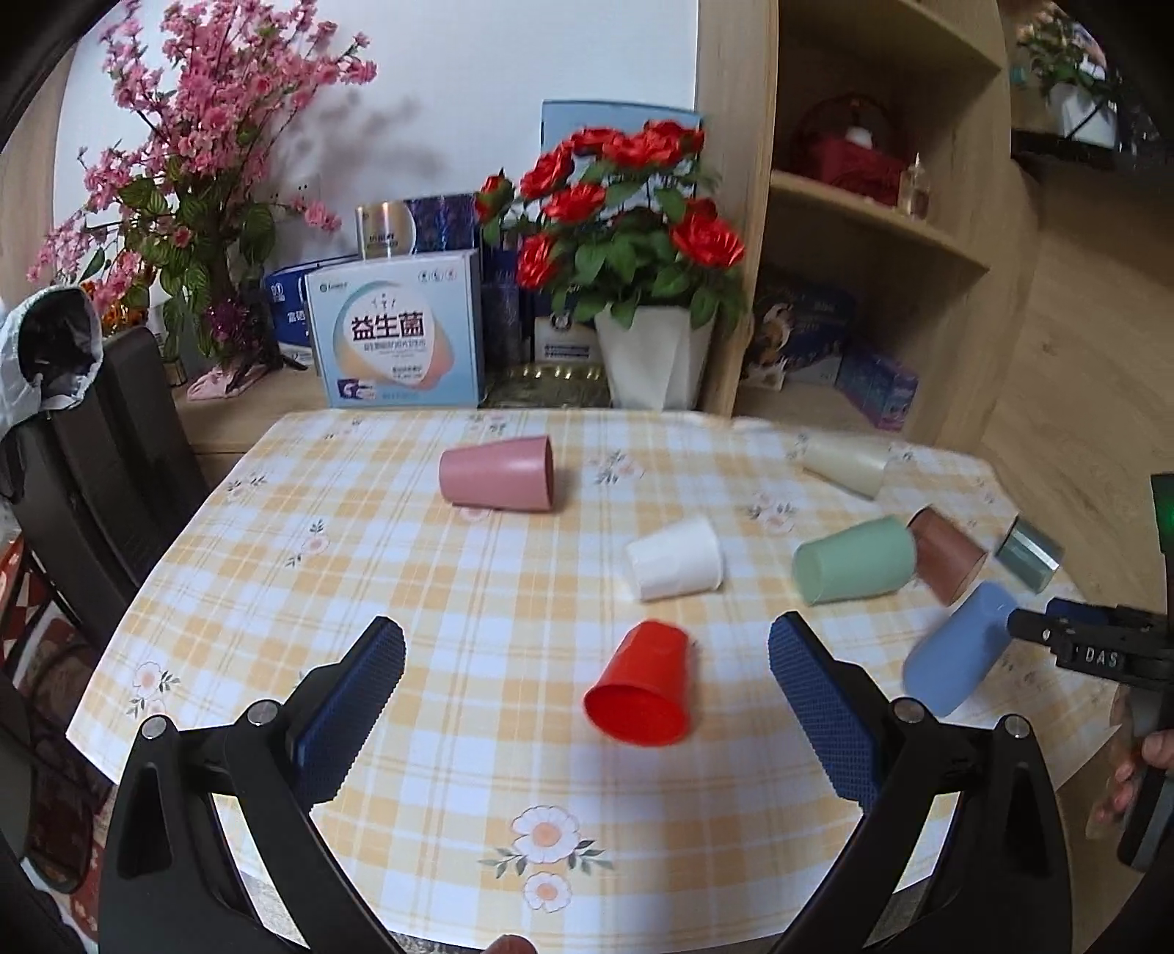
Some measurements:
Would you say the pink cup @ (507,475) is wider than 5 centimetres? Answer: yes
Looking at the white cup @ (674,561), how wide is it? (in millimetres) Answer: 71
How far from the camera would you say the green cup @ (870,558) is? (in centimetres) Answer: 32.5
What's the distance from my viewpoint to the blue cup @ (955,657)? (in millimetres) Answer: 229
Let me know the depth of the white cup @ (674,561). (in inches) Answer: 13.0
